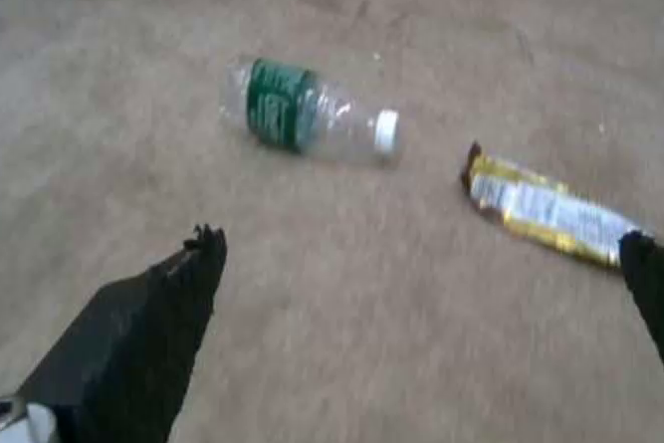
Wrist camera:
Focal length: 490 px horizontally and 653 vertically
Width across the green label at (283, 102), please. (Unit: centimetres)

6.6 cm

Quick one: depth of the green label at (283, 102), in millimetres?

462 mm

